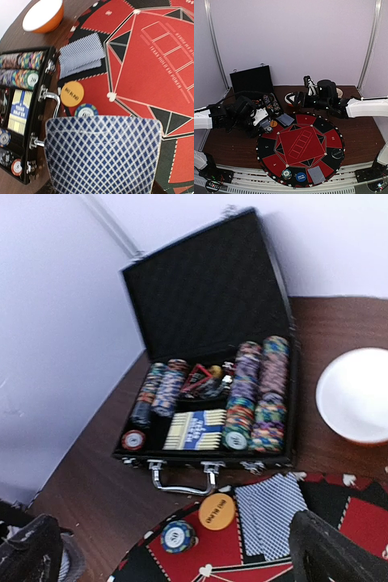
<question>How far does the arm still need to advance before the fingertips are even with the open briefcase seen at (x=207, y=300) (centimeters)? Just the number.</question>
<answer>41.2</answer>
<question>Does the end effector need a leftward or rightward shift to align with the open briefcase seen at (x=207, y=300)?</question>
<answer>right</answer>
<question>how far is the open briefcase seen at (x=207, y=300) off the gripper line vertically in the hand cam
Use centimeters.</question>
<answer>up 4.2</answer>
